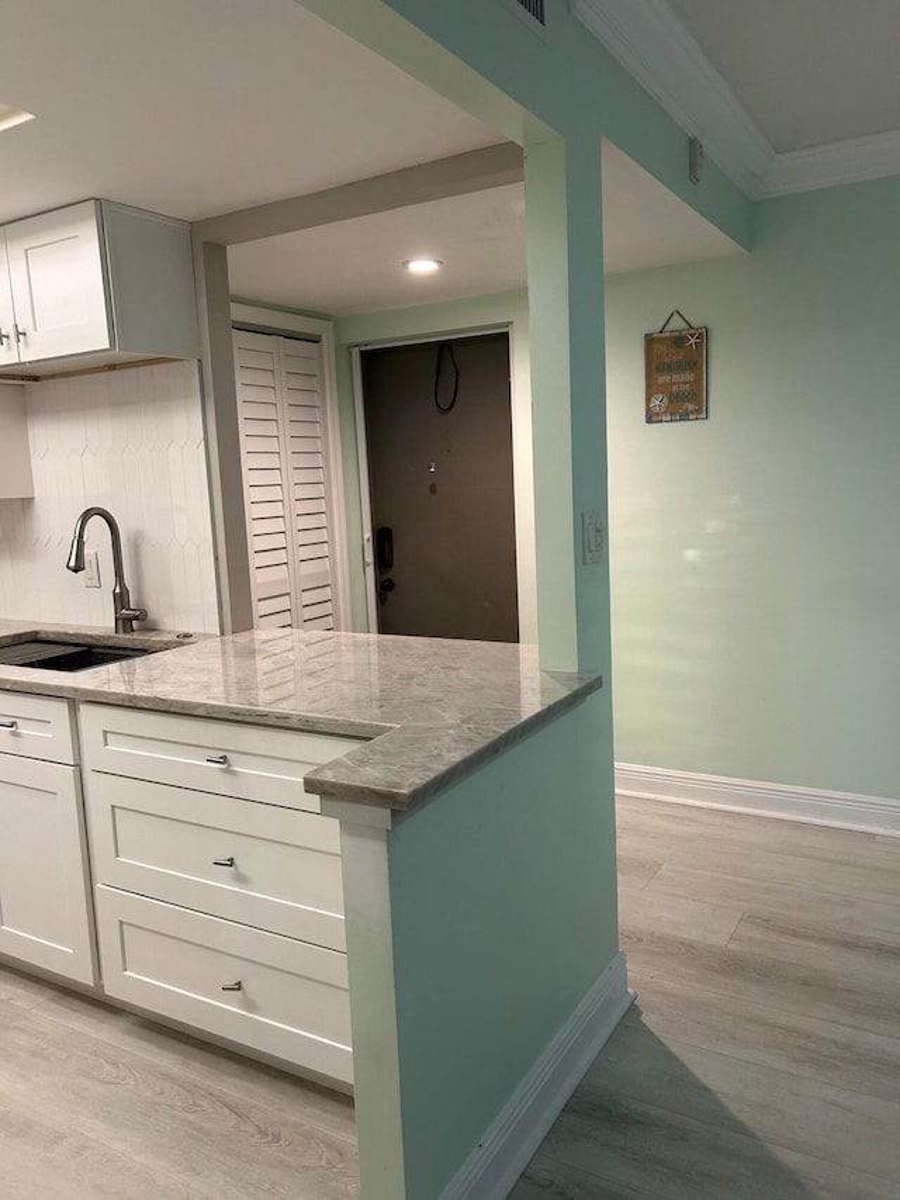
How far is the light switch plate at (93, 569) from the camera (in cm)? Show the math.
Edges: (90, 550), (92, 588)
True size ~ 12.9 cm
Apparent size = sqrt((92 - 90)**2 + (588 - 550)**2) = 38 px
Focal length ~ 910 px
Distance = focal length * true size / apparent size = 910 * 12.9 / 38 = 308.9 cm
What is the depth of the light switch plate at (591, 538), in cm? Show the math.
Edges: (592, 512), (592, 565)
True size ~ 12.5 cm
Apparent size = 565 - 512 = 53 px
Distance = focal length * true size / apparent size = 910 * 12.5 / 53 = 214.6 cm
